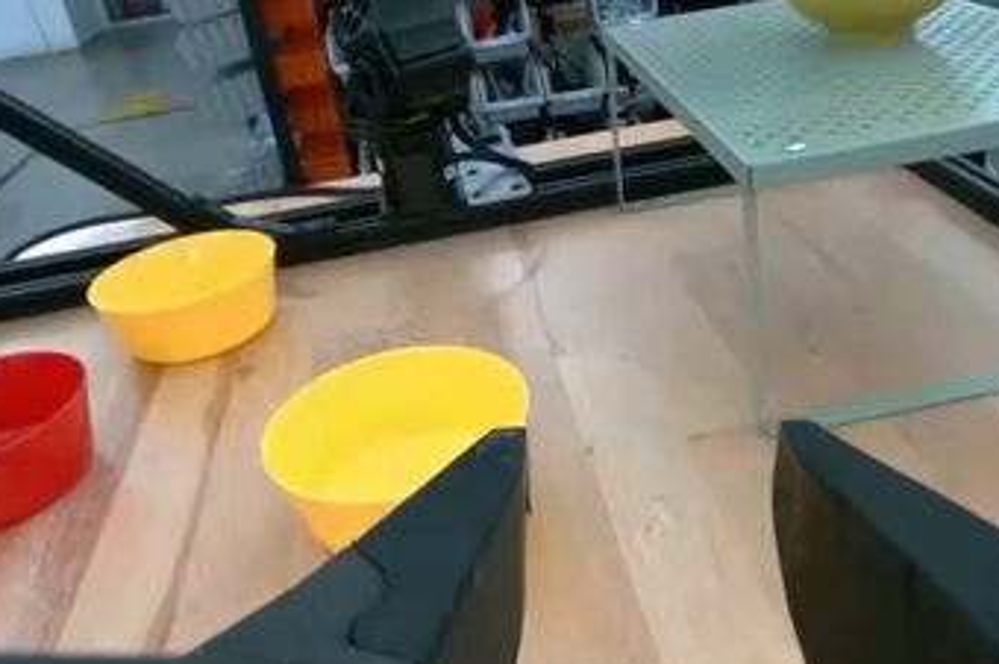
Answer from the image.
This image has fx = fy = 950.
**Question:** which way does the yellow bowl at pixel [210, 307] need to move to get to the small perforated stand at pixel [803, 107]? left or right?
**Answer:** right

**Question:** Would the gripper, opening to 4.6 centimetres, be wide enough for the yellow bowl at pixel [210, 307]?
**Answer:** no

**Question:** To get to the small perforated stand at pixel [803, 107], does the yellow bowl at pixel [210, 307] need to travel up or down in the frame?
**Answer:** up

